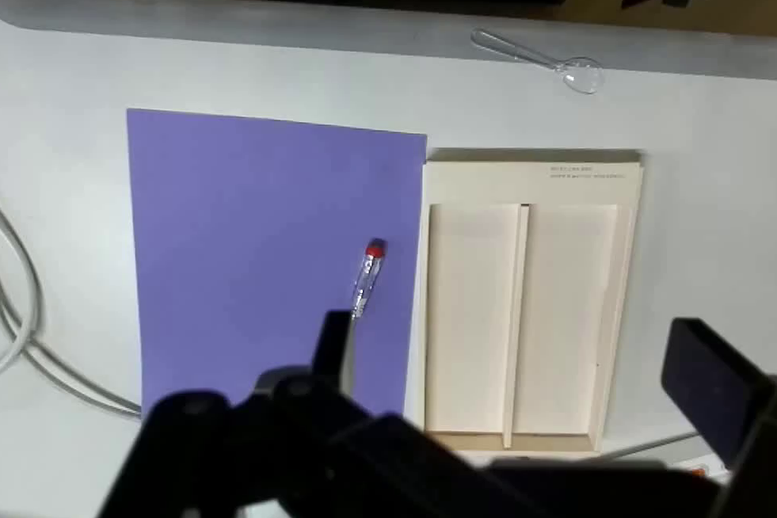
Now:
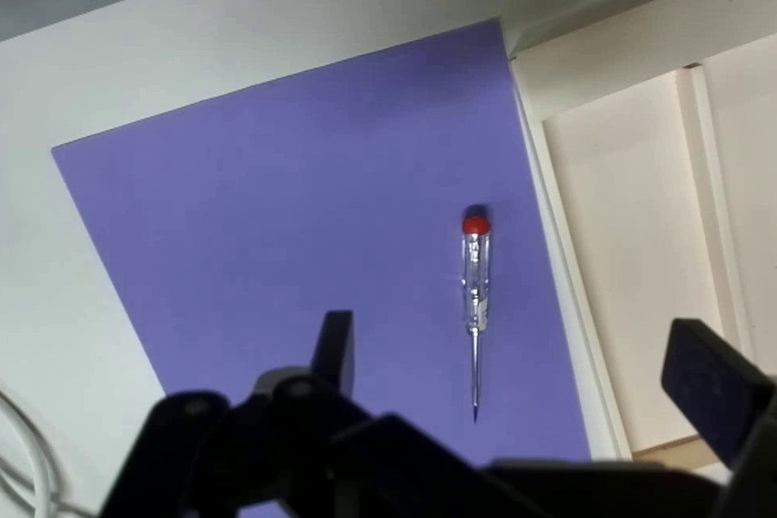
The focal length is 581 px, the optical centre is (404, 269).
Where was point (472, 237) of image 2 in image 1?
[369, 257]
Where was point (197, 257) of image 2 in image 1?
[193, 209]
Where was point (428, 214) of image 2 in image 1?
[348, 234]
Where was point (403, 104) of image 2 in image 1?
[355, 164]
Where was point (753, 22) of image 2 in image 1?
[561, 194]
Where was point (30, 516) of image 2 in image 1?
[12, 340]
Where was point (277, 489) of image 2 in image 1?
on the gripper
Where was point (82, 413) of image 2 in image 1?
[75, 282]
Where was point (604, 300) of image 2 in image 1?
[439, 326]
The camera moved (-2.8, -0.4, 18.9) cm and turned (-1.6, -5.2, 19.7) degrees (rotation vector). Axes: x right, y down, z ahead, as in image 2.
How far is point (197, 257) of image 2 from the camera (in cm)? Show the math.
Match in image 1: (193, 209)
Lens distortion: small
Corrected for the turn = (193, 209) rotated by (1.6, 5.2, -19.7) degrees = (239, 259)
Parallax in x = 239 - 197 = 42 px
Pixels from centre = 239 - 404 = -165 px
Depth = (focal length · move right - pixels from centre · move ahead) / parallax = (581 · (-2.8) - (-165) · 18.9) / 42 = (-1626.8 - (-3118.5)) / 42 = 1491.7 / 42 = 35.5 cm
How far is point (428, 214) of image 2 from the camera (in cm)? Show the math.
Match in image 1: (348, 234)
Lens distortion: small
Corrected for the turn = (348, 234) rotated by (1.6, 5.2, -19.7) degrees = (389, 230)
Parallax in x = 389 - 428 = -39 px
Pixels from centre = 389 - 404 = -15 px
Depth = (focal length · move right - pixels from centre · move ahead) / parallax = (581 · (-2.8) - (-15) · 18.9) / (-39) = (-1626.8 - (-283.5)) / (-39) = -1343.3 / (-39) = 34.4 cm
